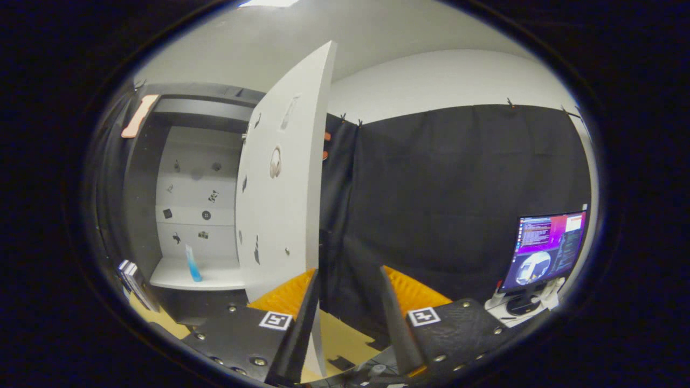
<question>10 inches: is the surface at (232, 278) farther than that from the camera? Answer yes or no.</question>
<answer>yes</answer>
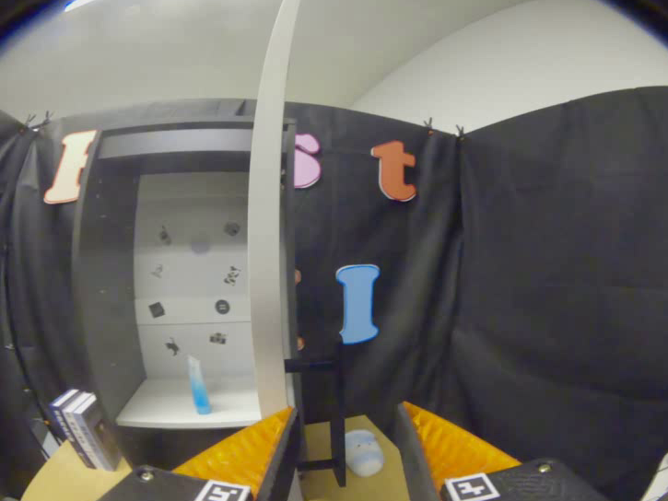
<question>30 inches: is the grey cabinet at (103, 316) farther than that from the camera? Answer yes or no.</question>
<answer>no</answer>
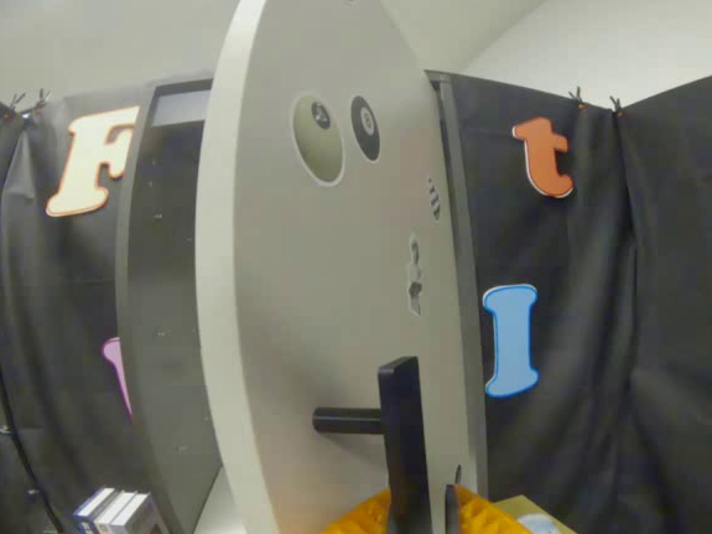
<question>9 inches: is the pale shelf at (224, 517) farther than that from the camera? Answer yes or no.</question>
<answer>yes</answer>
